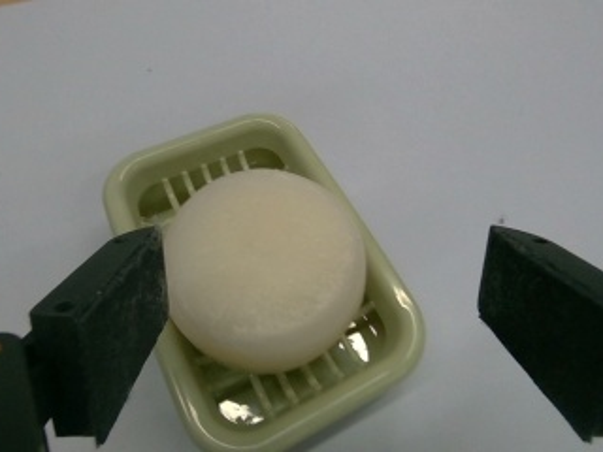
### Estimate the camera's range to the round cream soap at 262,266.
123 mm

### Find the distance between the spot at 325,403 and the camera.
124 mm

### how far is the green slatted dish at 394,311 from the round cream soap at 262,266 in real life
51 mm

### Give me the direct distance from the spot at 502,306 to the spot at 159,129.
181 mm

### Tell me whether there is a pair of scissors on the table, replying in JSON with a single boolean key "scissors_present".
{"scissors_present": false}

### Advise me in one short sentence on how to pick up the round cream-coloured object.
Grip it gently but firmly around its sides, as it may be slippery.

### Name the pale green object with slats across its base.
A soap dish

